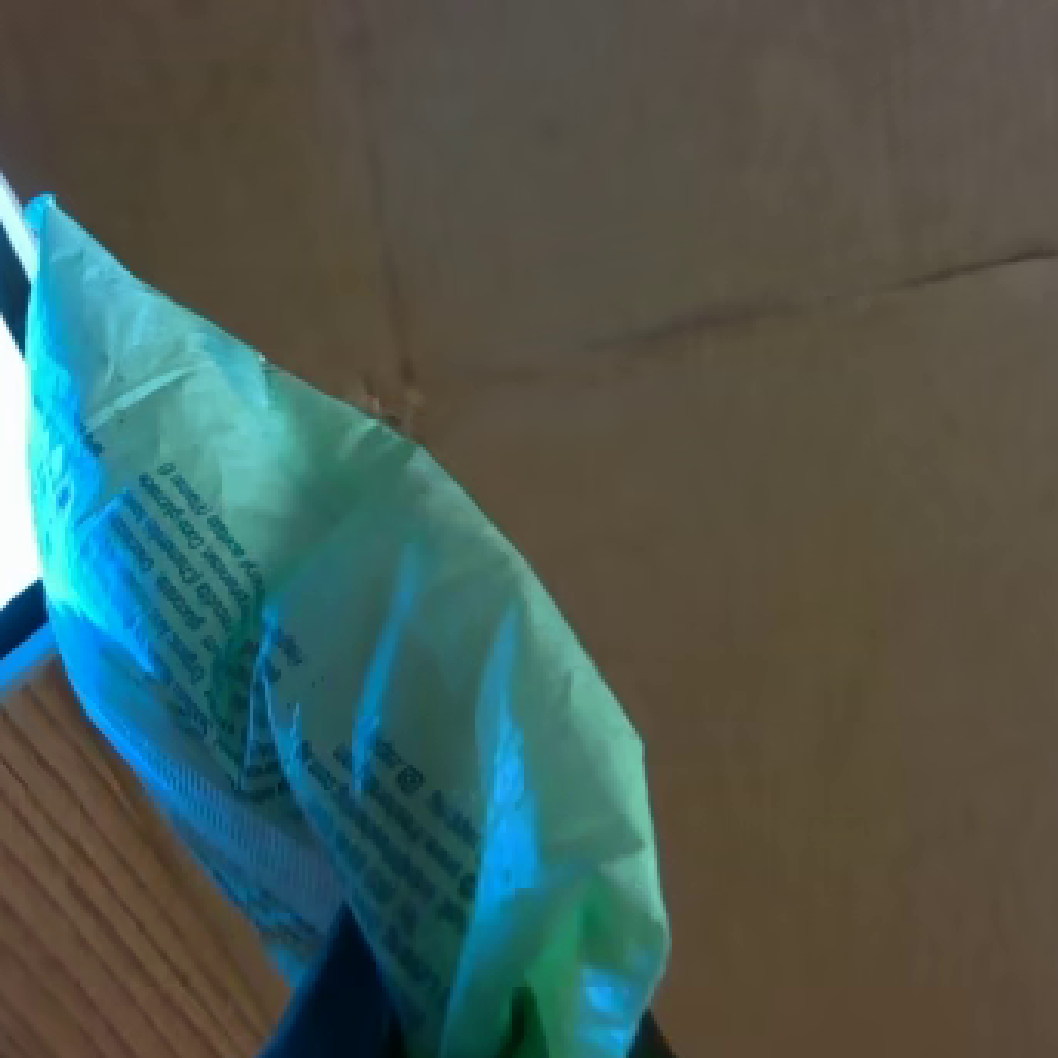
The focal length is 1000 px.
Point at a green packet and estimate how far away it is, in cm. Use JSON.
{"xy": [334, 677], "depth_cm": 7.9}
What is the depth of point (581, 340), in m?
0.21
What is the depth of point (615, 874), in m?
0.07
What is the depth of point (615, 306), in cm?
20.8
